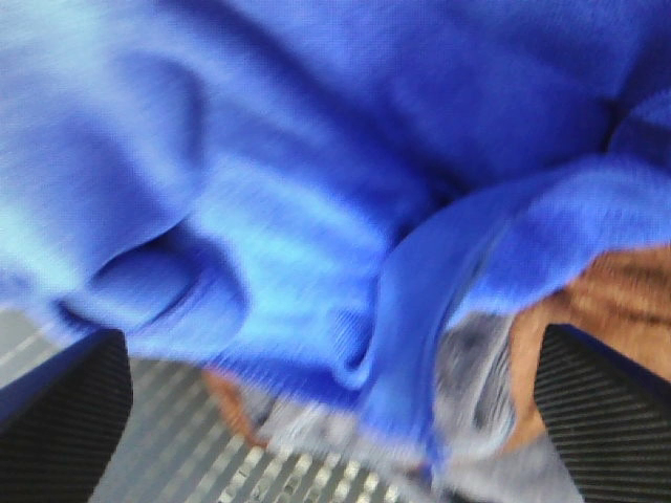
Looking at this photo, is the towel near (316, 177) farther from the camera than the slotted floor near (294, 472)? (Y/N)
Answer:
N
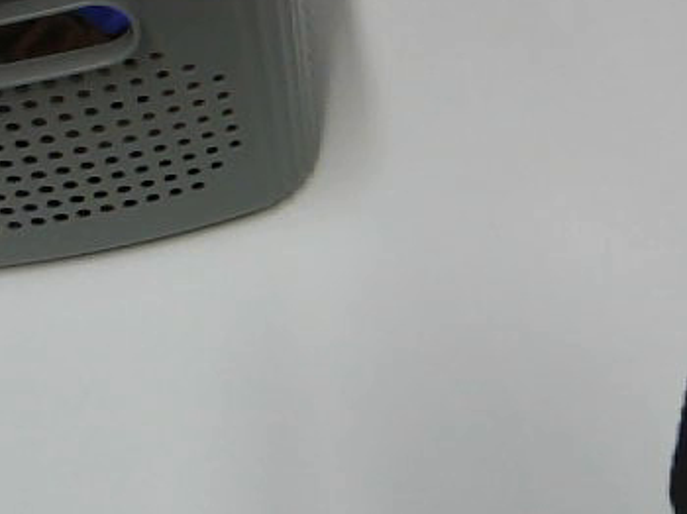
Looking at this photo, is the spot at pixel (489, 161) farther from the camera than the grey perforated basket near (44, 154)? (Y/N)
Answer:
Y
